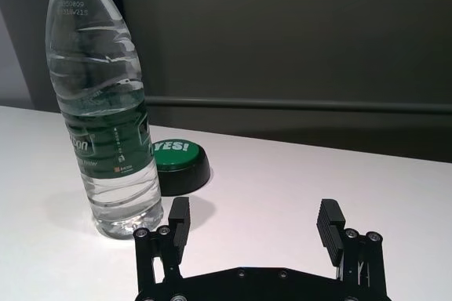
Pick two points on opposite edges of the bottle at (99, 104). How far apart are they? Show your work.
Real size ≈ 5.7 cm
Edge pixels: (63, 115), (143, 92)
Apparent size = √((143 - 63)² + (115 - 92)²) = 83 px
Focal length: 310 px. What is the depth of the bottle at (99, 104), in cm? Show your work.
Depth = focal length × real size / apparent size = 310 × 5.7 / 83 = 21.3 cm
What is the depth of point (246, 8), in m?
0.77
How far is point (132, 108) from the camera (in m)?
0.22
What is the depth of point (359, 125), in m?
0.88
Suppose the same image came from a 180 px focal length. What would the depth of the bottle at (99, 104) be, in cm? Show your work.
Depth = focal length × real size / apparent size = 180 × 5.7 / 83 = 12.4 cm
